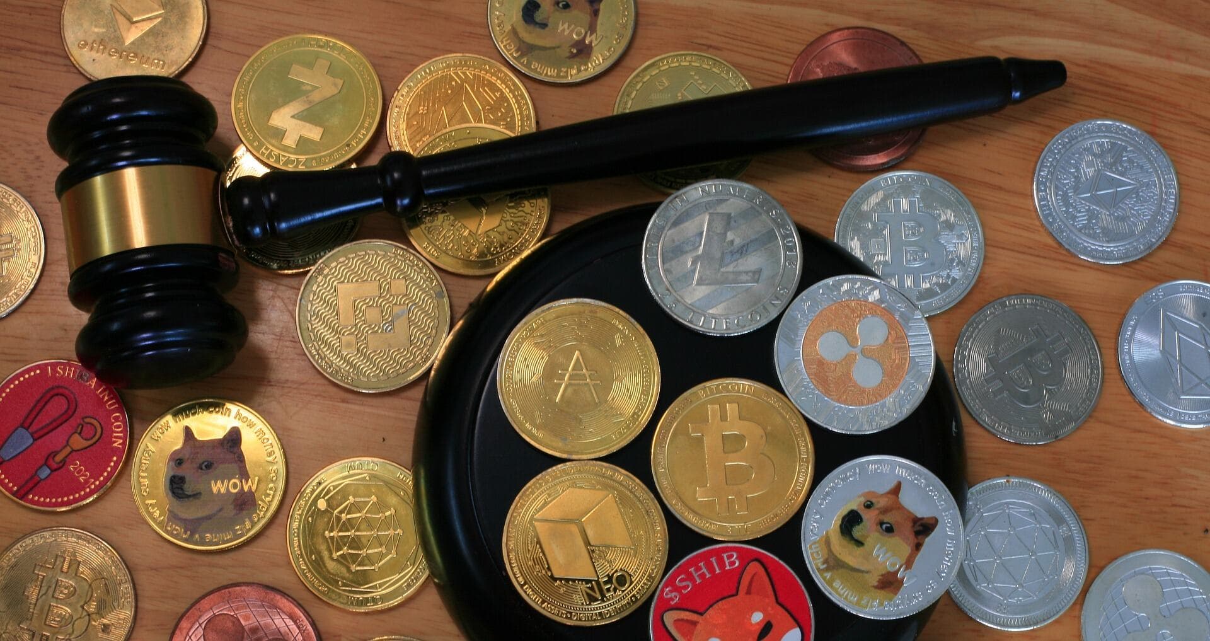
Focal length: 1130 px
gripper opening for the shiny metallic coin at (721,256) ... 4.0 centimetres
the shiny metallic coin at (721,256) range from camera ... 28.4 centimetres
